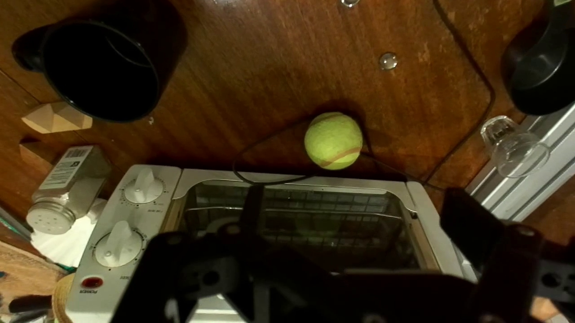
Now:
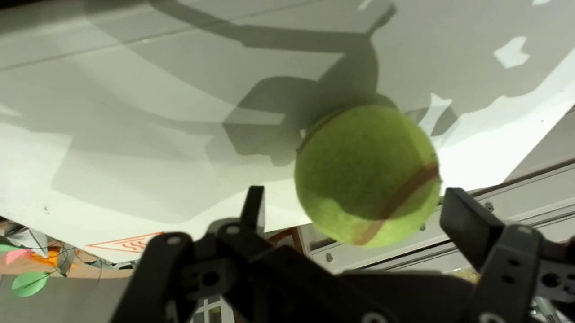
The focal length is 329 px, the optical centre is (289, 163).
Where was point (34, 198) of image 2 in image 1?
out of view
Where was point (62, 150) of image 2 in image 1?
out of view
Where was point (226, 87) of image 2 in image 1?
out of view
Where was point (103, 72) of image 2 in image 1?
out of view
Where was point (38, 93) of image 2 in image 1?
out of view
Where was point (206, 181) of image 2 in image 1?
out of view
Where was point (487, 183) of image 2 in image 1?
out of view
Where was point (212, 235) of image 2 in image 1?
on the gripper
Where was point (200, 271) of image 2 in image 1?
on the gripper
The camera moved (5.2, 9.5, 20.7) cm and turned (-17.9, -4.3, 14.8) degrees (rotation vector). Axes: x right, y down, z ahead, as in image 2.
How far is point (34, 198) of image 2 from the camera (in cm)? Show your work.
Match in image 1: out of view, so can't triangulate
Depth ~ 17.8 cm
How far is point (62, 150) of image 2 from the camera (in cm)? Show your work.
Match in image 1: out of view, so can't triangulate
Depth ~ 14.9 cm
